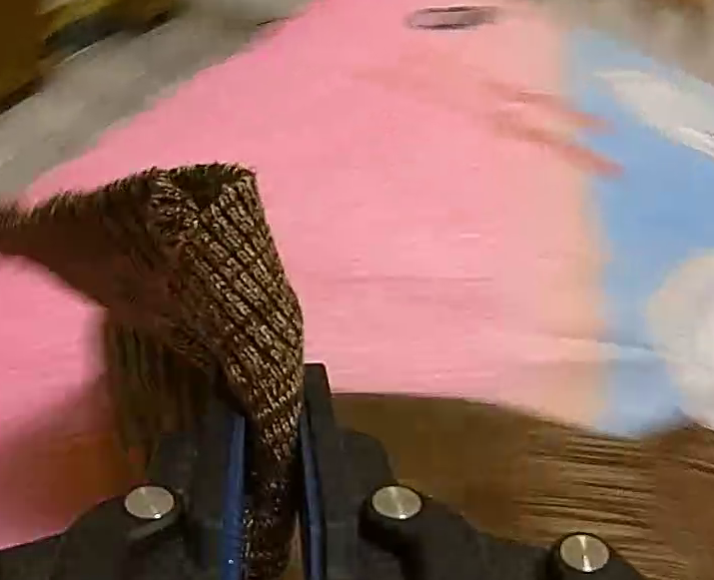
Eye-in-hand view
The point at (257,64) further away than the point at (203,296)? Return a boolean.
True
Distance from the point at (203,296) to the point at (257,64) in mm? Roughly is fine. Number only.
442
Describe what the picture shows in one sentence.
A black gripper with blue-lined jaws holds a brown ribbed knit item above a wooden surface, with a blurry pink, peach and blue cloth-like sheet behind it.
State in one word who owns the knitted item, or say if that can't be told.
Unknown
